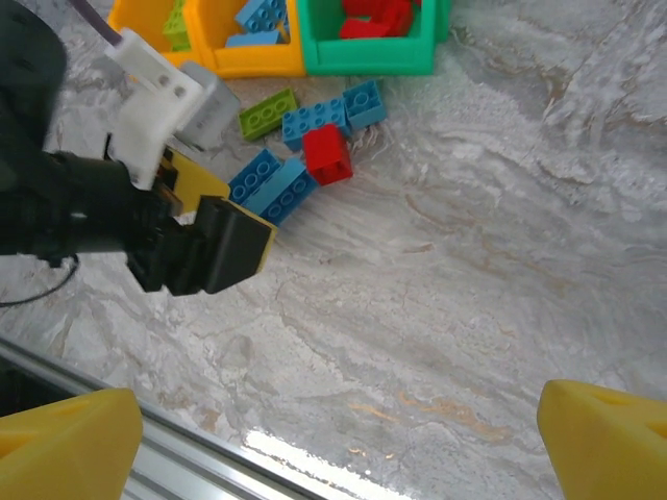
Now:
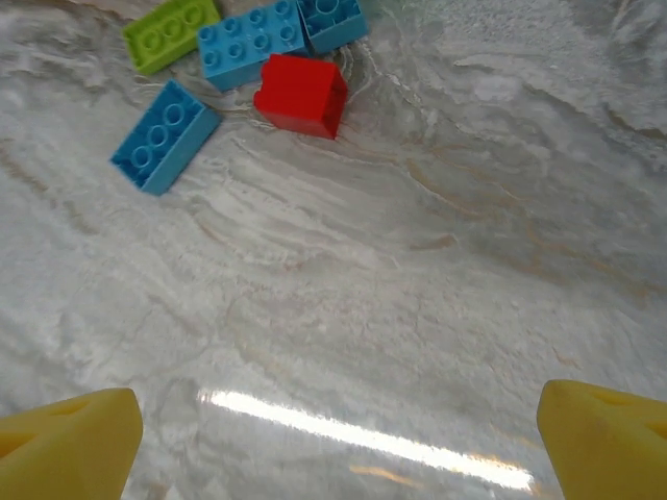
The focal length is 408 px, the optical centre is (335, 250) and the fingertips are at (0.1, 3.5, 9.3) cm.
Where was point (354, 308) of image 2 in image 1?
[362, 291]
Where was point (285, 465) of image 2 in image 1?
[302, 400]
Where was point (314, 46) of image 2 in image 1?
[352, 124]
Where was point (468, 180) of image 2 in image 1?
[445, 208]
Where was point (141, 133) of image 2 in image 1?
[241, 178]
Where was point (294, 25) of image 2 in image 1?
[340, 112]
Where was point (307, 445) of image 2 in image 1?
[320, 386]
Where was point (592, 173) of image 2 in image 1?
[528, 205]
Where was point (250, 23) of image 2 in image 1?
[314, 111]
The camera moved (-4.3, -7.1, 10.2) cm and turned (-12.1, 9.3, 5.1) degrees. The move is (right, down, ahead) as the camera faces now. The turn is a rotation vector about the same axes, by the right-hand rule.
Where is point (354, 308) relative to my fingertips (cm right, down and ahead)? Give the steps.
Same point in image 1: (362, 291)
Lens distortion: small
Corrected for the turn = (362, 291) rotated by (12.1, -9.3, -5.1) degrees = (295, 205)
Shift in y = 205 - 308 = -103 px
Pixels from centre = 205 - 250 = -45 px
Depth = (focal length * move down - pixels from centre * move ahead) / shift = (408 * (-7.1) - (-45) * 10.2) / (-103) = (-2896.8 - (-459)) / (-103) = -2437.8 / (-103) = 23.7 cm
Right of the camera = (x - centre x) * depth / focal length = (354 - 335) * 23.7 / 408 = 1.1 cm
Down from the camera = (y - centre y) * depth / focal length = (308 - 250) * 23.7 / 408 = 3.4 cm
Offset = (right, down, depth) - fingertips = (1.1, 3.4, 23.7) - (0.1, 3.5, 9.3) = (1.0, -0.1, 14.4) cm
Is that point where the fingertips would close? no
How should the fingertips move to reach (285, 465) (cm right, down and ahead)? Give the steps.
Same point in image 1: (302, 400)
Lens distortion: small
Corrected for the turn = (302, 400) rotated by (12.1, -9.3, -5.1) degrees = (247, 315)
Shift in y = 315 - 465 = -150 px
Pixels from centre = 315 - 250 = 65 px
Depth = (focal length * move down - pixels from centre * move ahead) / shift = (408 * (-7.1) - 65 * 10.2) / (-150) = (-2896.8 - 663) / (-150) = -3559.8 / (-150) = 23.7 cm
Right of the camera = (x - centre x) * depth / focal length = (285 - 335) * 23.7 / 408 = -2.9 cm
Down from the camera = (y - centre y) * depth / focal length = (465 - 250) * 23.7 / 408 = 12.5 cm
Offset = (right, down, depth) - fingertips = (-2.9, 12.5, 23.7) - (0.1, 3.5, 9.3) = (-3.0, 9.0, 14.4) cm
Is that point where the fingertips would close? no
